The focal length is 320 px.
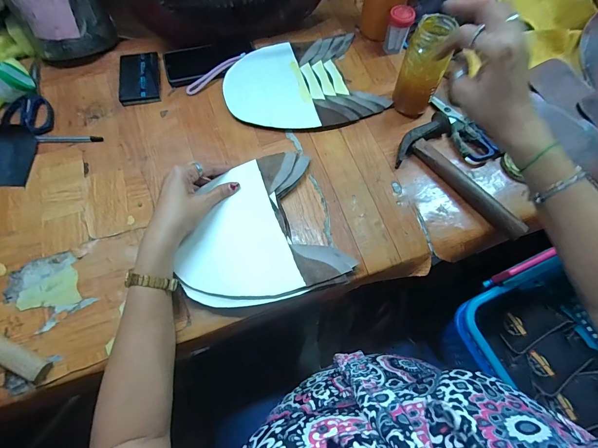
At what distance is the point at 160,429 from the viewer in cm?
33.3

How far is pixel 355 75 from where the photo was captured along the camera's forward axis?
0.594 meters

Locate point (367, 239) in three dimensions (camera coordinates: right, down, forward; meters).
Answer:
(0.095, 0.021, 0.447)

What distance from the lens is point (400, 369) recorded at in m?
0.386

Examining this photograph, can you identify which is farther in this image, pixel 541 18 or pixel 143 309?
pixel 541 18

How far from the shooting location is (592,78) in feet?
1.815

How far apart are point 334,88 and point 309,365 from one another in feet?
1.658

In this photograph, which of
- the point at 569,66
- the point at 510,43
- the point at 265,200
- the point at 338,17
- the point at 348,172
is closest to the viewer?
the point at 510,43

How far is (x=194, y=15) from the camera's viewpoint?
0.537m

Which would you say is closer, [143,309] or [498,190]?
[143,309]

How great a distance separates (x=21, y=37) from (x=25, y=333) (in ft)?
1.683

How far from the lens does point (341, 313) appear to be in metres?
0.616

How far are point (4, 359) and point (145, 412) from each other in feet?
0.638

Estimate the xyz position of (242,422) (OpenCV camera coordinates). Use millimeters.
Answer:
(-96, 338, 546)

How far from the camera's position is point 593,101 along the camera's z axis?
53.5 centimetres

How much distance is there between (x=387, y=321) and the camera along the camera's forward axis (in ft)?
1.972

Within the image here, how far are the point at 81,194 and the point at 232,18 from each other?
14.83 inches

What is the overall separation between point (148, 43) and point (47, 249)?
41.5 cm

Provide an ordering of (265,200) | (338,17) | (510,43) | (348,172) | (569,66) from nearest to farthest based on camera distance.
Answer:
(510,43), (265,200), (348,172), (569,66), (338,17)

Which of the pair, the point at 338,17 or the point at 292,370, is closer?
the point at 292,370

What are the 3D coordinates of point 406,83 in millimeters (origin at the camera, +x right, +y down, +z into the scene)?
(169, -222, 506)

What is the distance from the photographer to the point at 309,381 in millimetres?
409

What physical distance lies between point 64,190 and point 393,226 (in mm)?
486
